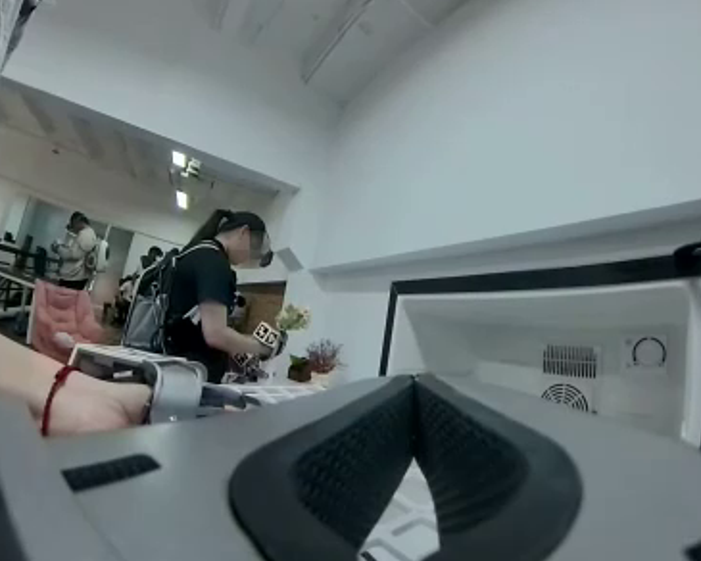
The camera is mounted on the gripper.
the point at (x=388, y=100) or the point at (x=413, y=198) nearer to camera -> The point at (x=413, y=198)
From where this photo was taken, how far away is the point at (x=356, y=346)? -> About 167 centimeters
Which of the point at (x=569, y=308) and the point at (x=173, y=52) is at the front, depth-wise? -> The point at (x=569, y=308)
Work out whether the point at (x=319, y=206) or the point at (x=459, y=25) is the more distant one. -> The point at (x=319, y=206)
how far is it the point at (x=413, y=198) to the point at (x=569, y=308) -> About 115 centimeters
